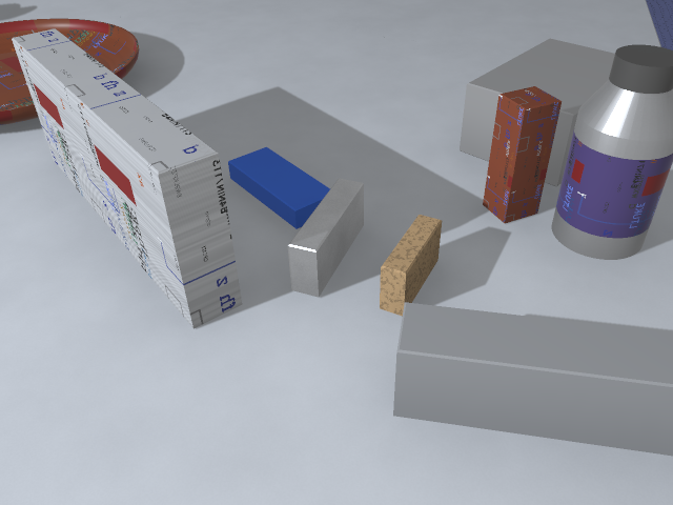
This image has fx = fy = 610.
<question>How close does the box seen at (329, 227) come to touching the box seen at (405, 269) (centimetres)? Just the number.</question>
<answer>3.2</answer>
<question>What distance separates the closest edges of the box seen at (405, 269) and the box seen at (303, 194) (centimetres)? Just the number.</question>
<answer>6.4</answer>
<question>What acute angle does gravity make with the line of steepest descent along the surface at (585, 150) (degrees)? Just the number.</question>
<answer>0</answer>
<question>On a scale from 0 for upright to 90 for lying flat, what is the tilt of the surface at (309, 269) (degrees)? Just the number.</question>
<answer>0</answer>
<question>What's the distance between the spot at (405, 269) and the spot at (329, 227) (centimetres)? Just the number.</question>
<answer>4.8</answer>
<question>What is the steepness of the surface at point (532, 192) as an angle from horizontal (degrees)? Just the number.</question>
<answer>90</answer>
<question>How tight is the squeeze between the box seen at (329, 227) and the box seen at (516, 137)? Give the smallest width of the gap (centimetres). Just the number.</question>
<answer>7.8</answer>
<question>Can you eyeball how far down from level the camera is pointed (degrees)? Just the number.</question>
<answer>38</answer>
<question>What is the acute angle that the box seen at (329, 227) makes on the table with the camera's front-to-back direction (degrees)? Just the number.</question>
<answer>23</answer>
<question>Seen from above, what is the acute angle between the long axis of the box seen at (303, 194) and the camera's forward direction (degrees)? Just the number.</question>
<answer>37</answer>
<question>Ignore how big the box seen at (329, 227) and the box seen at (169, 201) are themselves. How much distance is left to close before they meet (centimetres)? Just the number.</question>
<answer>2.7</answer>
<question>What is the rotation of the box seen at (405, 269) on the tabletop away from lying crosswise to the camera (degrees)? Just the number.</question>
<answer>63</answer>
